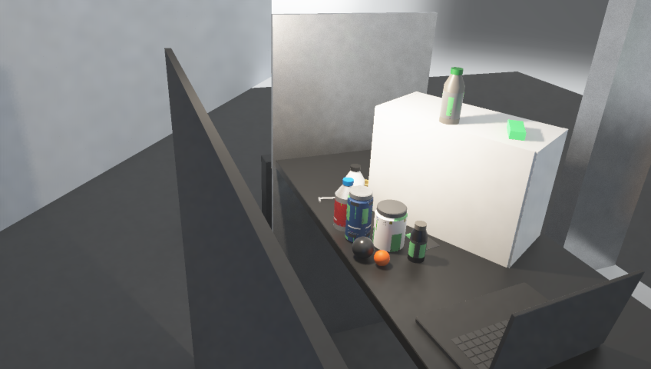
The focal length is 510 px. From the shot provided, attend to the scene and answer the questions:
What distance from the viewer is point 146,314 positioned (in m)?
2.392

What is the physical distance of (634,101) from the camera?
6.771 feet

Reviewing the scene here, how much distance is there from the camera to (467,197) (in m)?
1.307

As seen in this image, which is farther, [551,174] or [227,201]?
[551,174]

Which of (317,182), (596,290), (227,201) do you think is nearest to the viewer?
(227,201)

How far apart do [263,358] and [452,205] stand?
0.794m

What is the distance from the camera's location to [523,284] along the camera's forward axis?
121.6 cm

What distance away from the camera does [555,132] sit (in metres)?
1.281

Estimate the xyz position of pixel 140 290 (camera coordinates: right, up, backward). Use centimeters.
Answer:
(-92.0, -52.6, -254.5)

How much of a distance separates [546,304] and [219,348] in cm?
72.6

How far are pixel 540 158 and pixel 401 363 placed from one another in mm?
1302

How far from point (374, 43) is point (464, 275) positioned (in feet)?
2.961

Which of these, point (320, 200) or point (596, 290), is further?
point (320, 200)

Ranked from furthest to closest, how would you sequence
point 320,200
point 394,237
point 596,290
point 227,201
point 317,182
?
1. point 317,182
2. point 320,200
3. point 394,237
4. point 596,290
5. point 227,201

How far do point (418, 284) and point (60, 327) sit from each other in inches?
71.37

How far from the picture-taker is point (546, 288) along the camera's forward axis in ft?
4.024

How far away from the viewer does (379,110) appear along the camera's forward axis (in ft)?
4.597

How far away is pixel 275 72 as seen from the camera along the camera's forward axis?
1.696m

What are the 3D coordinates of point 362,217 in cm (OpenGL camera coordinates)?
(9.7, -8.7, -132.7)

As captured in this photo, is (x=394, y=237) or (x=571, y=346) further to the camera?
(x=394, y=237)

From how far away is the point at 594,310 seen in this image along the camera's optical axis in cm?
94.3

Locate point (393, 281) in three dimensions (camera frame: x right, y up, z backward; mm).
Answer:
(163, -233, -1225)

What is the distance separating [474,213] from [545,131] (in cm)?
26.8
